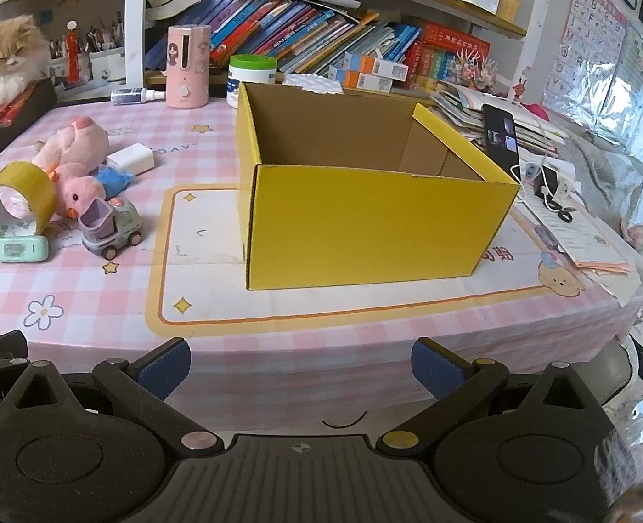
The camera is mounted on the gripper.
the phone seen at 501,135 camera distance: 56.4 centimeters.
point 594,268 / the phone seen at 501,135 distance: 30.0 centimeters.
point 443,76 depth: 82.2 centimeters.
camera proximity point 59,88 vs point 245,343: Point 245,343.
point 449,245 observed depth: 30.6 centimeters.
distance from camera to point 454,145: 35.8 centimeters.
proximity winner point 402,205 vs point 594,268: Point 402,205.
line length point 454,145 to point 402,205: 16.2 centimeters.
